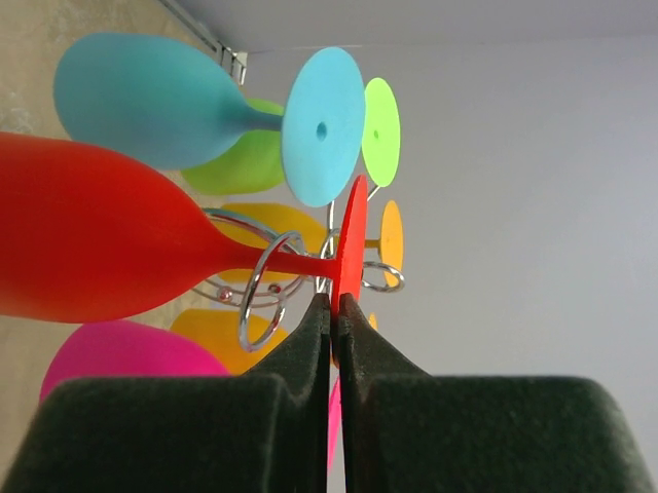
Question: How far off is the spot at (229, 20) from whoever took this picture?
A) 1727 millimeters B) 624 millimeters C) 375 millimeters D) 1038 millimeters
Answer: B)

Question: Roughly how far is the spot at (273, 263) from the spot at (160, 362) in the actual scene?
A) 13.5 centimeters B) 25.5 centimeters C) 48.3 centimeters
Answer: A)

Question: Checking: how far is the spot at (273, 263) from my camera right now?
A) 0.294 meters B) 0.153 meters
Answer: B)

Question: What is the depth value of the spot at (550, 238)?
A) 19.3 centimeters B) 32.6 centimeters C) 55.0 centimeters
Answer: C)

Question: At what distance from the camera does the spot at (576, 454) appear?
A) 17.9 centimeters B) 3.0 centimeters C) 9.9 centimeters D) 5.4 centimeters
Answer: B)

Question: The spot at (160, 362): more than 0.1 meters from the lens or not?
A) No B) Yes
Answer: B)

